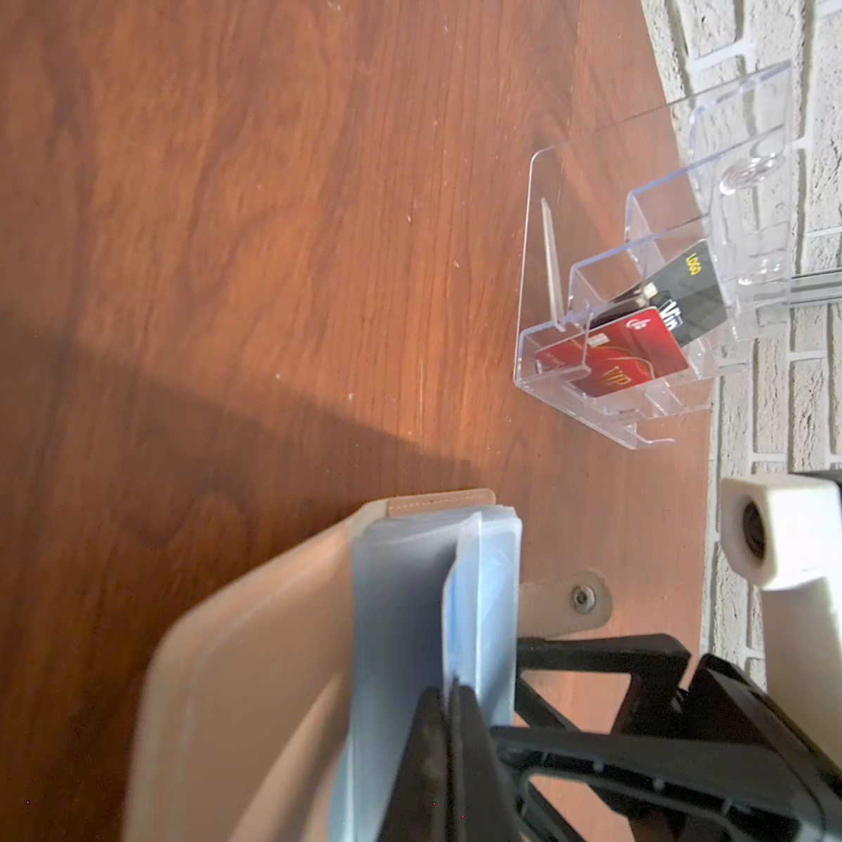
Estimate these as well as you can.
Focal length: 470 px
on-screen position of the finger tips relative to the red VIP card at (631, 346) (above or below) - below
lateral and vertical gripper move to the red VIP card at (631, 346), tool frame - 8.5 centimeters to the right / 2.3 centimeters up
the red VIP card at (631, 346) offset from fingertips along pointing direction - 15.0 centimeters
